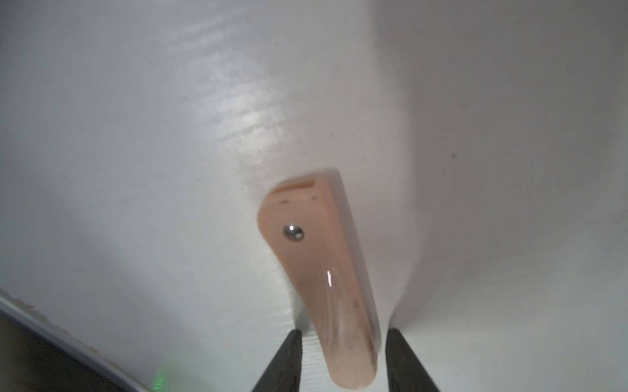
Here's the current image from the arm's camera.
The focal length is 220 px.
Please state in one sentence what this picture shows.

The picture shows a peach-coloured, elongated object with a shiny metal rivet near one end, resting on a pale surface with two dark gripper tips at the lower edge of the view.

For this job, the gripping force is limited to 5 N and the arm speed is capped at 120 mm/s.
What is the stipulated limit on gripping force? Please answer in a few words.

5 N

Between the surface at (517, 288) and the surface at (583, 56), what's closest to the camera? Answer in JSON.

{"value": "surface at (583, 56)"}

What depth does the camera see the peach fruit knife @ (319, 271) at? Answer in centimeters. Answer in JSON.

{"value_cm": 6.6}

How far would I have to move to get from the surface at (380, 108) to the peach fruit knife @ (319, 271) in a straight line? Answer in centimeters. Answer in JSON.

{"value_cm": 4.5}

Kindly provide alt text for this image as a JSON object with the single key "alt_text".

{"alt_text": "A slender peach-coloured item with a round metal rivet lies on a smooth, pale surface near two dark gripper tips."}

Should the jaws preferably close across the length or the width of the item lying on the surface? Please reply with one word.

Width

